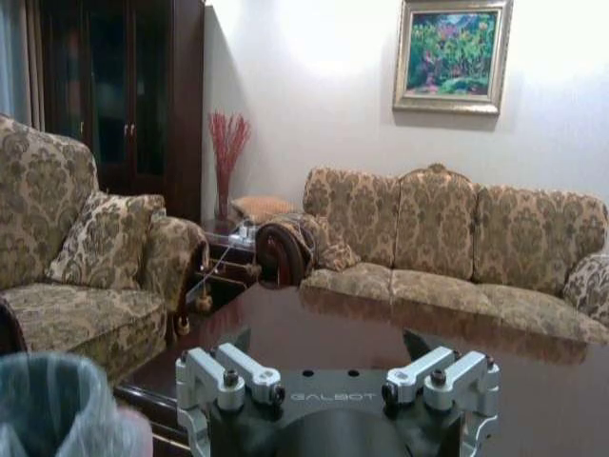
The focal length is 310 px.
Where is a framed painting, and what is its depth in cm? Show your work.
Pixel: (453, 42)
Opposite edges: (398, 51), (505, 57)
Size in the image = √((505 − 398)² + (57 − 51)²) = 107 px
Actual size ≈ 78.9 cm
Distance = focal length × actual size / size in the image = 310 × 78.9 / 107 = 228.6 cm
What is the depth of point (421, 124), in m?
2.54
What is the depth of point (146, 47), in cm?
271.7
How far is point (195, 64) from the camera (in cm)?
291.9
